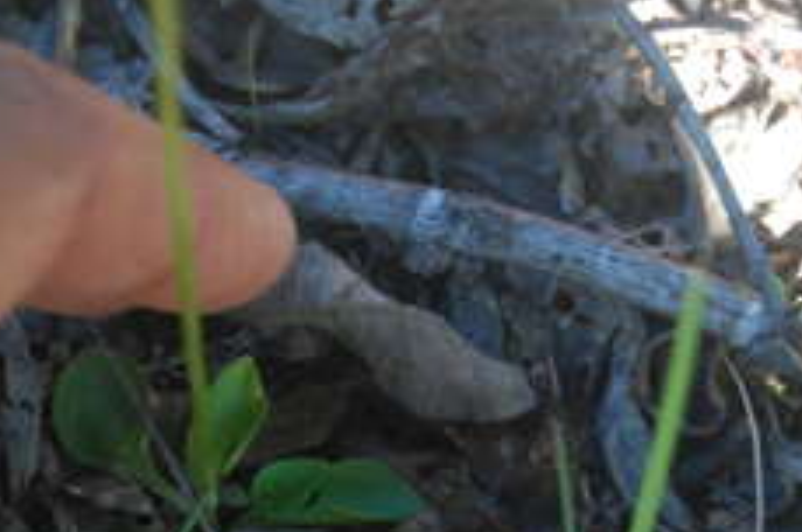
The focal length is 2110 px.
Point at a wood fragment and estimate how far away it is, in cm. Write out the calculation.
Location: (516, 243)
Endpoints: (243, 159), (768, 320)
Span in pixels = sqrt((768 - 243)**2 + (320 - 159)**2) = 549 px
Physical span ~ 9.0 cm
Distance from the camera = focal length * physical span / span in pixels = 2110 * 9.0 / 549 = 34.6 cm
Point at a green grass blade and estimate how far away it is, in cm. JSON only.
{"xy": [660, 453], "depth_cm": 27.3}
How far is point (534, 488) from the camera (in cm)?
34.1
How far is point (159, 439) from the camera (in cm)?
33.6
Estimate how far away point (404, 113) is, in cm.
37.5
